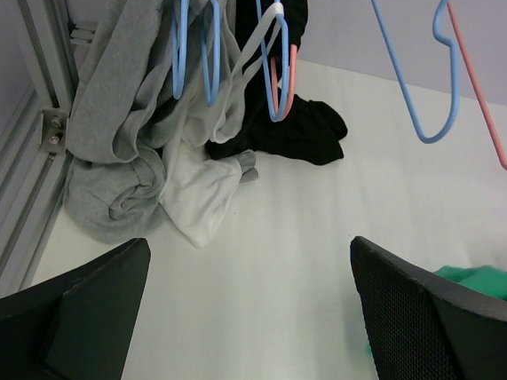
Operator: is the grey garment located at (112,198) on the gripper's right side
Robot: no
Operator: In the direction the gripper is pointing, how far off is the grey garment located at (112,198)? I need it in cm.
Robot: To be level with the grey garment located at (112,198), the gripper must still advance 18.6 cm.
